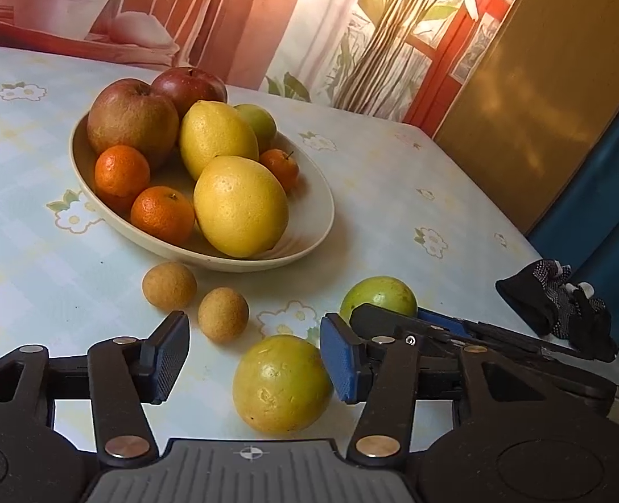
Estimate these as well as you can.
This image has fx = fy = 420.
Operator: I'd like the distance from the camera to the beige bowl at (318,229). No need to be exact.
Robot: 29 centimeters
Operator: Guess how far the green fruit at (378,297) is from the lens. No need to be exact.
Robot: 24 centimeters
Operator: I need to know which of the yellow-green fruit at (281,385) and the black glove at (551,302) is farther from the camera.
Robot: the black glove
